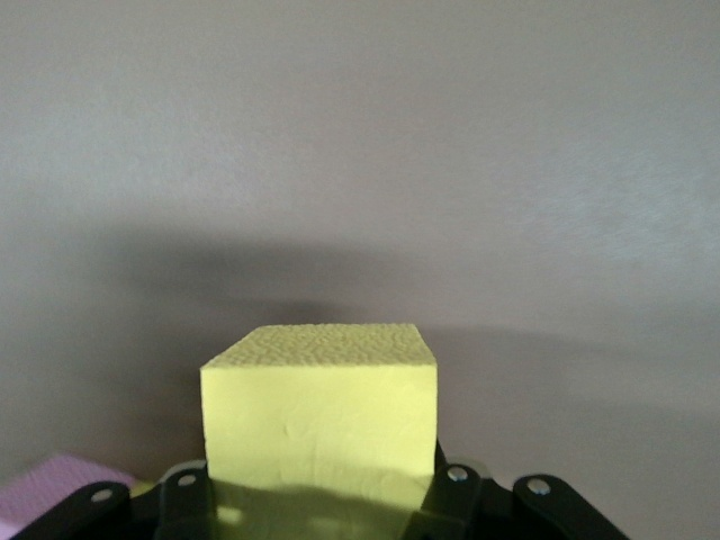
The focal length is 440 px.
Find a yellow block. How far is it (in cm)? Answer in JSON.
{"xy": [321, 413], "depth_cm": 10.4}
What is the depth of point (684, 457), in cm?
23.2
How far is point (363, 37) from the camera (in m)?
0.239
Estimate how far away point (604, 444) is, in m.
0.238
